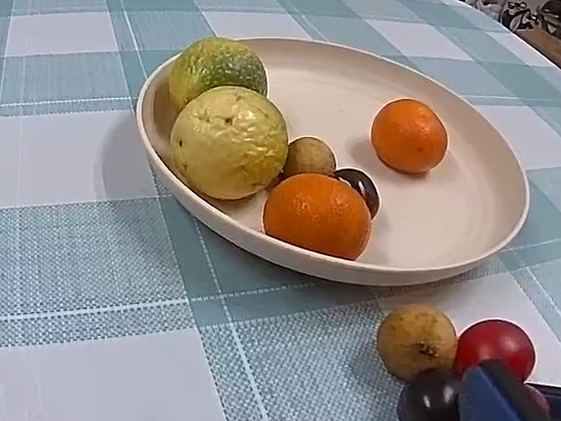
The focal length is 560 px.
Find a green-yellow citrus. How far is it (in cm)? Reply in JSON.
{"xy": [217, 71], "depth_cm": 29.4}
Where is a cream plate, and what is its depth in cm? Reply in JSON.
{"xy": [478, 210], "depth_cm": 30.8}
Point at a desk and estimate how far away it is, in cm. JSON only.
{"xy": [80, 264], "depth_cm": 24.2}
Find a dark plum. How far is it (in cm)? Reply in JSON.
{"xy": [429, 409], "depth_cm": 17.8}
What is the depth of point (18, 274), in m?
0.23
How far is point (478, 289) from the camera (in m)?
0.26
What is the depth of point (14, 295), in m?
0.22
